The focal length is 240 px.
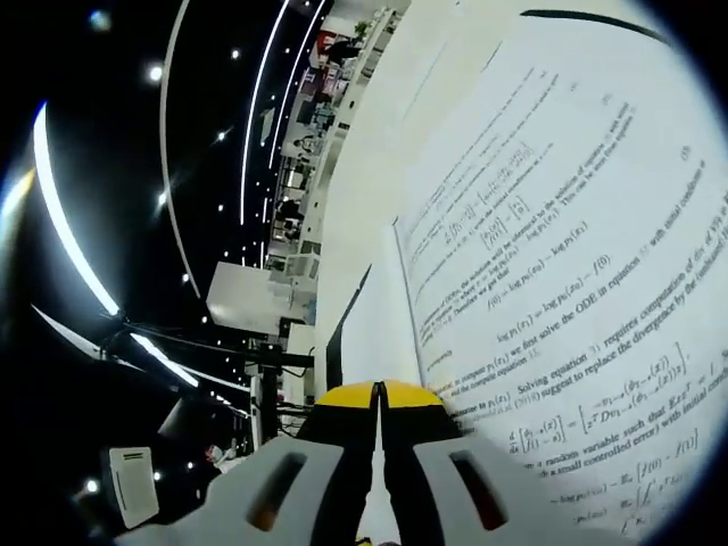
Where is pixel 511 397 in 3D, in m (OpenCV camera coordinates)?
(0.045, 0.039, 0.061)

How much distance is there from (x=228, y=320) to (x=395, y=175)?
191.44 inches

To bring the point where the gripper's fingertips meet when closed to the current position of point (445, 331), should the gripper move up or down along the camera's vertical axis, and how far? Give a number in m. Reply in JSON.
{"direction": "up", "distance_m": 0.038}

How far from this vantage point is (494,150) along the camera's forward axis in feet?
0.28

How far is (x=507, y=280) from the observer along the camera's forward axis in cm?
7.4

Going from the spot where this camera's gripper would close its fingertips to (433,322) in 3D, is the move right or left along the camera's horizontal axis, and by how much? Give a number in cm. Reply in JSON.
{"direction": "right", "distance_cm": 2.5}

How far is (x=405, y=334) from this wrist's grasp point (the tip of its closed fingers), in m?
0.03

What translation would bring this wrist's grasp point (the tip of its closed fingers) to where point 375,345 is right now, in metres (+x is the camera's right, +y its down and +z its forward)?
(-0.002, -0.008, 0.061)

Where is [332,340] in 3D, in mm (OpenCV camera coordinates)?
(-63, 98, 363)

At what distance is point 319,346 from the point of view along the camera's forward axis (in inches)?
19.67

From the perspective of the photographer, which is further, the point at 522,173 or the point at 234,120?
the point at 234,120

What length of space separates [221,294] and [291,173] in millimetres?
3344

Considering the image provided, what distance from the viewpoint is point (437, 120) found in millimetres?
156

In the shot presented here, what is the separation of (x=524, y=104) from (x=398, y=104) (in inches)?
9.65

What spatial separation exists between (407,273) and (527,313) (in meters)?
0.09

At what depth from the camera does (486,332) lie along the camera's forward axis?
0.08 meters

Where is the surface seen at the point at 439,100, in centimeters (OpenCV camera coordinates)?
(5.5, -14.7, 15.4)

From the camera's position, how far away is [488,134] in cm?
8.9

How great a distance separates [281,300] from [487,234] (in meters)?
4.30

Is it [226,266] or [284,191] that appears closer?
[226,266]

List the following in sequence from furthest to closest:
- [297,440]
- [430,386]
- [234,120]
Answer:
[234,120] > [430,386] > [297,440]

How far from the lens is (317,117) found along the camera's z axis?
4371 millimetres

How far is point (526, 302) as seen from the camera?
0.07 metres

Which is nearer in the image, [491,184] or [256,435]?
[491,184]

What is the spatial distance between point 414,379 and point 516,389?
64 mm

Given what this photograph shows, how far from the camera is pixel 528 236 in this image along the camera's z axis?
0.223 ft

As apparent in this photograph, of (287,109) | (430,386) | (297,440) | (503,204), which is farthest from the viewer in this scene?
(287,109)
